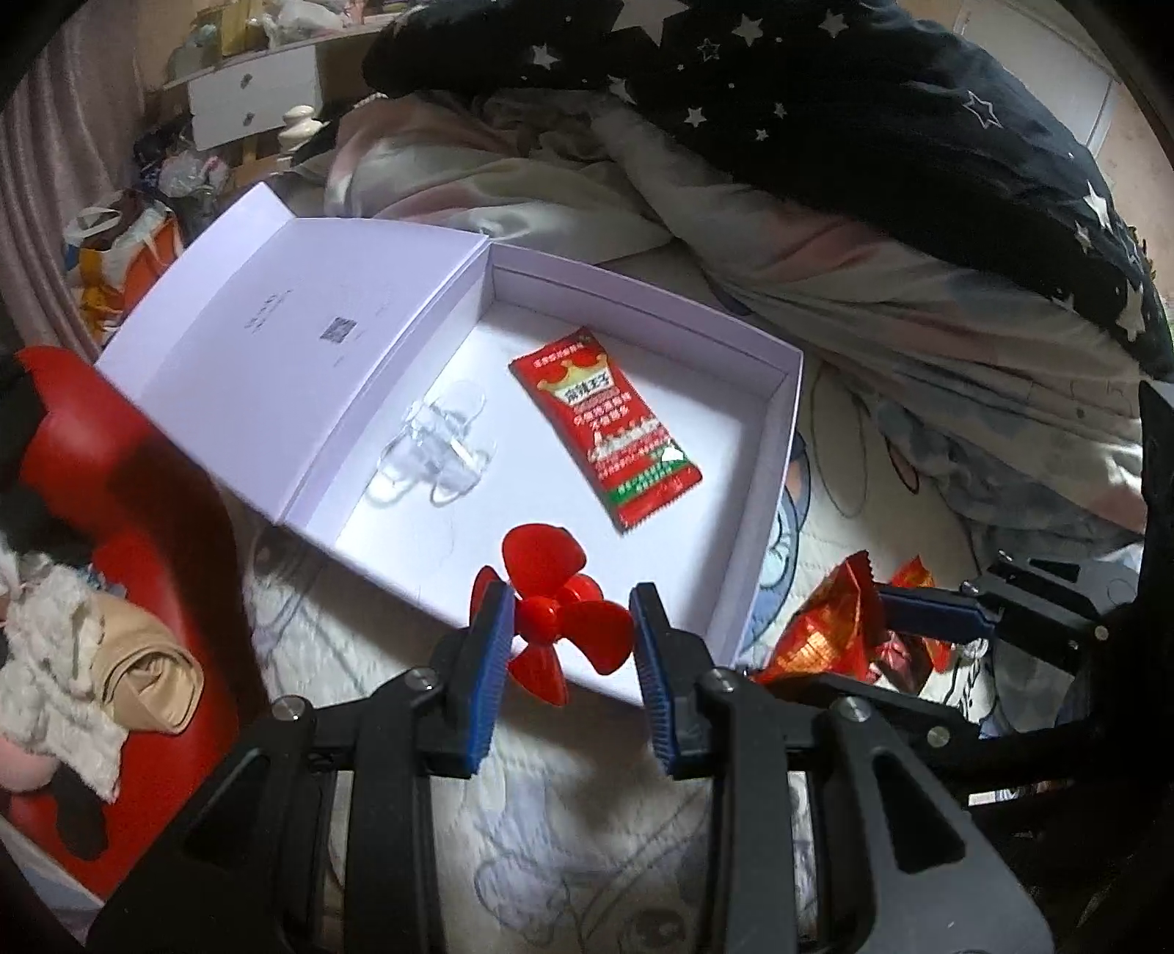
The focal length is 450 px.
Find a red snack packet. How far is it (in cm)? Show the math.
Pixel: (606, 430)
Edge pixels: (566, 449), (641, 398)
Span in pixels = √((641 − 566)² + (449 − 398)²) = 91 px
True span ≈ 5.6 cm
Distance from the camera = focal length × true span ÷ span in pixels = 450 × 5.6 ÷ 91 = 27.7 cm
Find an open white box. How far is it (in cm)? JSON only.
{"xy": [764, 470], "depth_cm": 25.2}
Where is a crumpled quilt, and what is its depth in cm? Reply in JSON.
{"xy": [844, 243], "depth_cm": 23.1}
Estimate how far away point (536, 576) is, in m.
0.127
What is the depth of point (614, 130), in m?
0.265
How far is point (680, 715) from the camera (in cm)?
7.4
